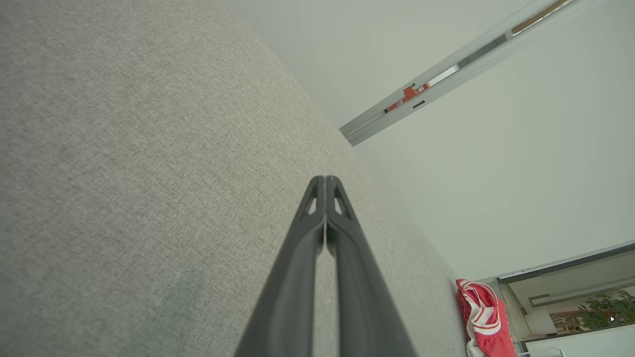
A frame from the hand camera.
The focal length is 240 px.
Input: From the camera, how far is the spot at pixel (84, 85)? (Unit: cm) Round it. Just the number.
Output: 15
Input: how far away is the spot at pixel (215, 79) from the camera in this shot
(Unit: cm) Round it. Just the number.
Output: 24
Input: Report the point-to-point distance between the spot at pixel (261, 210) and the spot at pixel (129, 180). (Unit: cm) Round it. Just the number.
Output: 10
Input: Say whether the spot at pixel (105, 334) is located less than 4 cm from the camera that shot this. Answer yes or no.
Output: No
